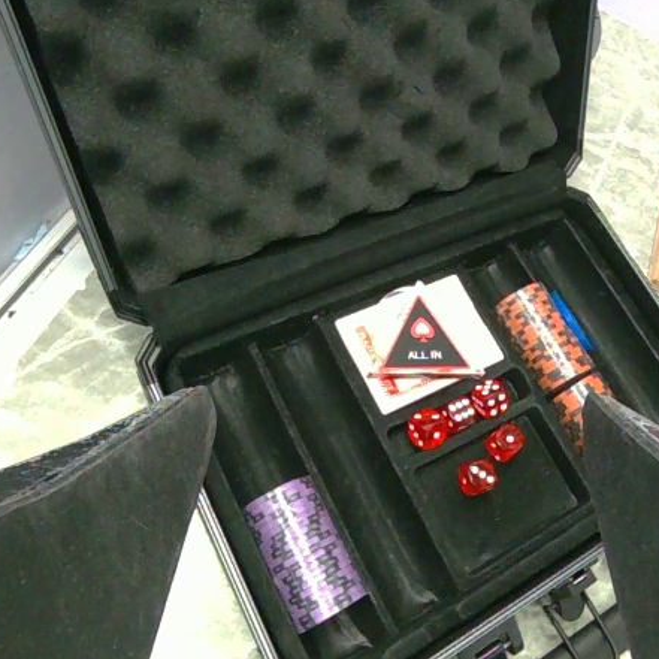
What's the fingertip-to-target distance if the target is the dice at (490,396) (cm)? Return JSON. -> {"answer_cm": 25.8}
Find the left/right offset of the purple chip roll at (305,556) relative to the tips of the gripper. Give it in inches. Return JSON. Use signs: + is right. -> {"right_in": -2.0}
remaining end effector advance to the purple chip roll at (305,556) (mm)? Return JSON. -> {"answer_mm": 32}
